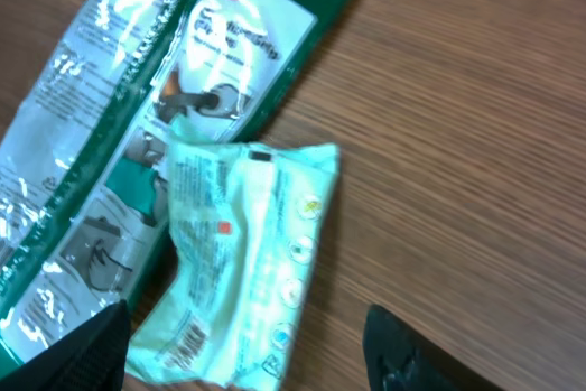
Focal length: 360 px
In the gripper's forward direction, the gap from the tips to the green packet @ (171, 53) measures 13.5 cm.
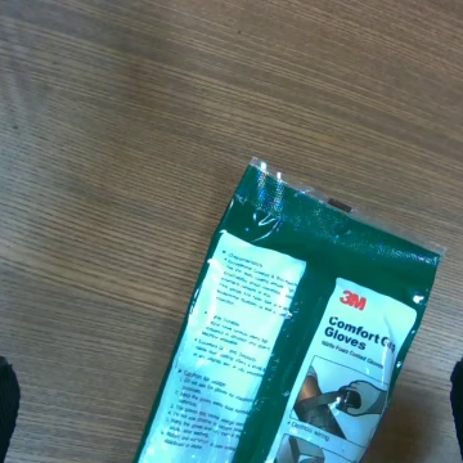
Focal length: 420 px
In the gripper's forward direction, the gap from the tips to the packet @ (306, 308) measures 12.3 cm.
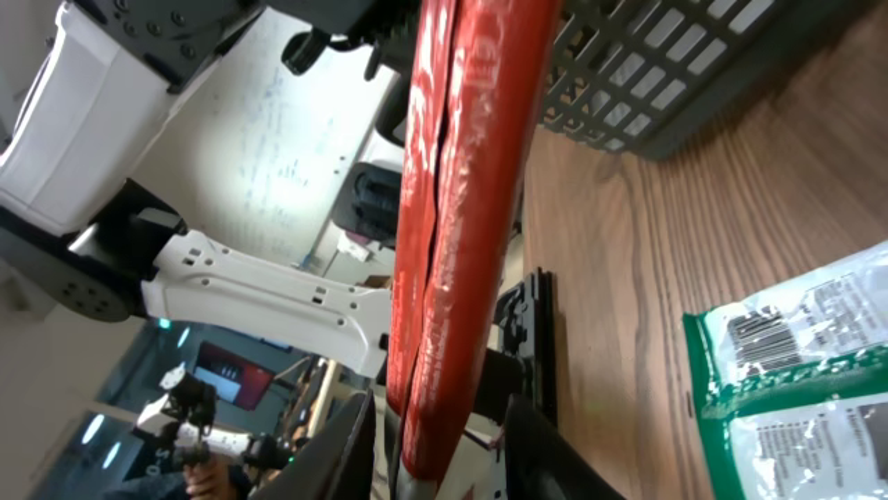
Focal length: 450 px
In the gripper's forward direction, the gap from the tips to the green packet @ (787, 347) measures 12.2 cm.
